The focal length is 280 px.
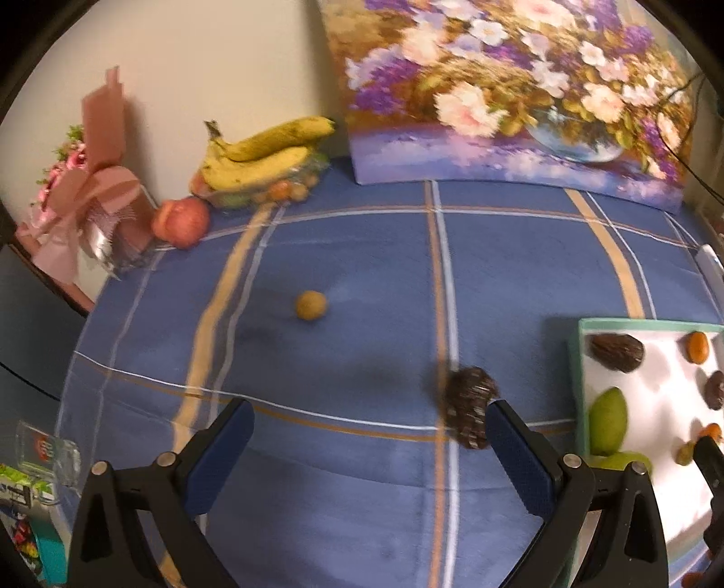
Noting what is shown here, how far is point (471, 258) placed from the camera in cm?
24.3

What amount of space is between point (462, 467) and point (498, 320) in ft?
0.389

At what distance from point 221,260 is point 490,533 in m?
0.389

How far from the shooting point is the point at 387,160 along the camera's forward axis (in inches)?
12.24

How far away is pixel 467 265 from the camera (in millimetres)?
240

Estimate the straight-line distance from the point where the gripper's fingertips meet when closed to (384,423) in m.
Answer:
0.071

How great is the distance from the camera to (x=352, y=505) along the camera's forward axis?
0.160 meters

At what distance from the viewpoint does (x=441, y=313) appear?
22.2 centimetres

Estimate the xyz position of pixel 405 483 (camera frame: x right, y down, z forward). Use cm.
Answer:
(2.7, 11.2, 16.3)

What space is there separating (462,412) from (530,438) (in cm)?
8.5

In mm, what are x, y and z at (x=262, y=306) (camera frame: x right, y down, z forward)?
(-101, -11, 259)

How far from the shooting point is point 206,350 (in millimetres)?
245

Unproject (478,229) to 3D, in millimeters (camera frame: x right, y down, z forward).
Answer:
(117, -92, 261)

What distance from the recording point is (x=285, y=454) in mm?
185

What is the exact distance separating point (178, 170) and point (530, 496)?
63.4 cm

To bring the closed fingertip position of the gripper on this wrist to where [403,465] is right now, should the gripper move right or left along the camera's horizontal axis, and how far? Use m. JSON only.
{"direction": "right", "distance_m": 0.026}

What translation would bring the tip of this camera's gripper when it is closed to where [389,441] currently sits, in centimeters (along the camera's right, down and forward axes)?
(1.7, 5.1, 5.0)

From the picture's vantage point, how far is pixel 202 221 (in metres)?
0.341

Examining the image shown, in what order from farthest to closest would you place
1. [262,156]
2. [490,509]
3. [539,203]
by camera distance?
[262,156] → [539,203] → [490,509]

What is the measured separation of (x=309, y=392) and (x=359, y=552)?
0.129 metres

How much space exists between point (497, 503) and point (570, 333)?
149 millimetres

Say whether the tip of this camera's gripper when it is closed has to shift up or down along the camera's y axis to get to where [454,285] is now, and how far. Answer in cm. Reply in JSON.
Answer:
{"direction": "up", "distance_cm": 6.3}

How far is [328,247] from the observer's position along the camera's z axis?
0.284 m

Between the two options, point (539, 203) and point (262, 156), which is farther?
point (262, 156)

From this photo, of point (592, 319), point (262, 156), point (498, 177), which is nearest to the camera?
point (592, 319)

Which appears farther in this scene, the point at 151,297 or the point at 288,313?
the point at 151,297

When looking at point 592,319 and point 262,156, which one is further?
point 262,156
